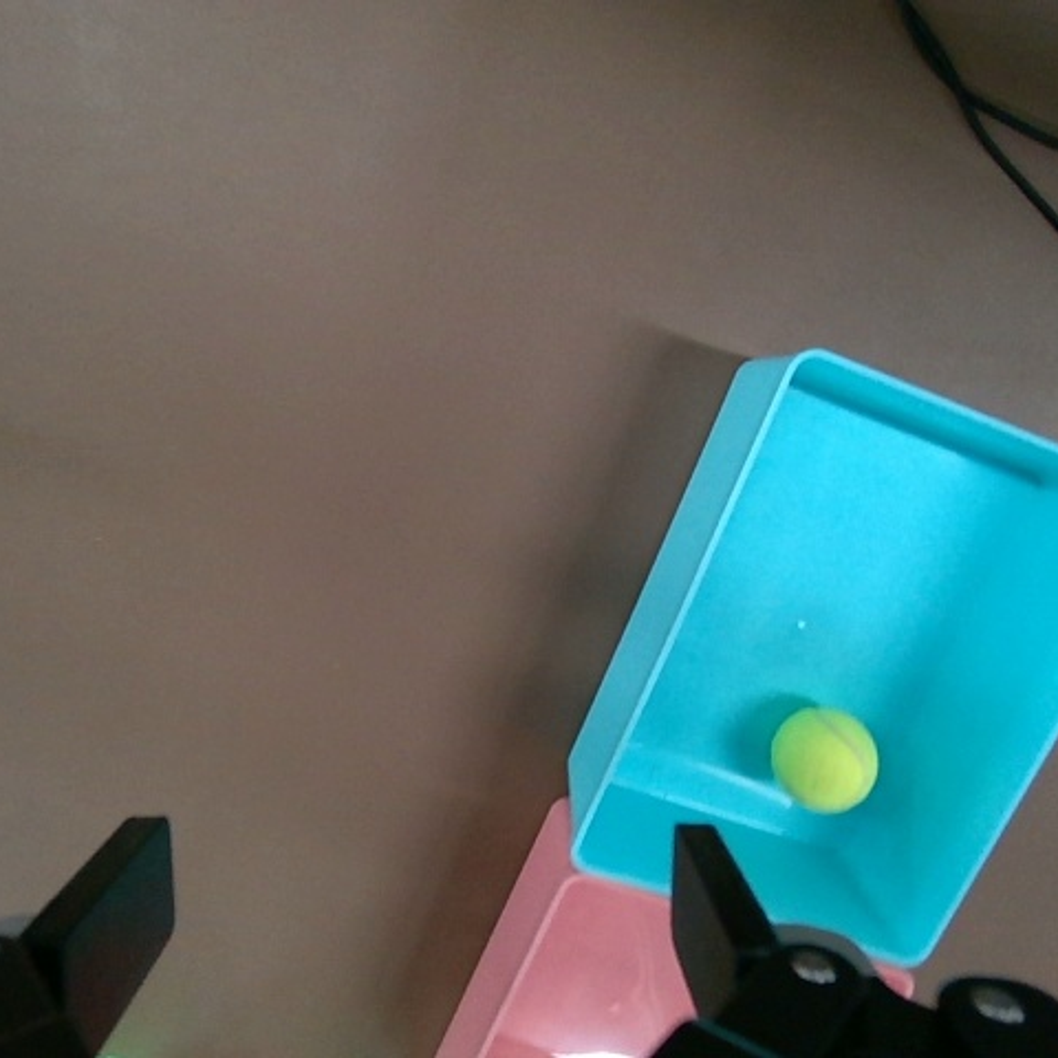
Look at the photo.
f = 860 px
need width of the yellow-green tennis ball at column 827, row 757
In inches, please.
about 2.5 inches
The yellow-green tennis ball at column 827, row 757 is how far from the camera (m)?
about 0.526 metres
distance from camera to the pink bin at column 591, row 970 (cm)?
about 60.7 centimetres
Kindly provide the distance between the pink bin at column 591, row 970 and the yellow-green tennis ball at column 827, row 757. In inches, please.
about 9.3 inches
